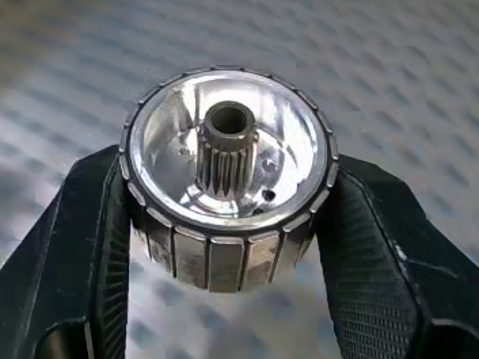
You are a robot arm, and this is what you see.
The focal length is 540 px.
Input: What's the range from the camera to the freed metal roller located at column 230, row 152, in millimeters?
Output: 84 mm
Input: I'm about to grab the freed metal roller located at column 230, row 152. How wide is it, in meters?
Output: 0.033 m
